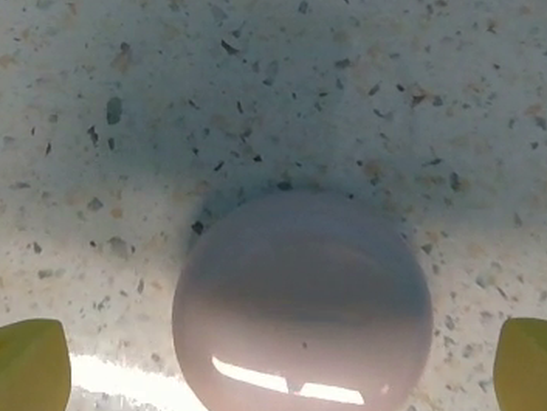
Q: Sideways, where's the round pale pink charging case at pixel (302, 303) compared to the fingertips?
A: right 0.4 cm
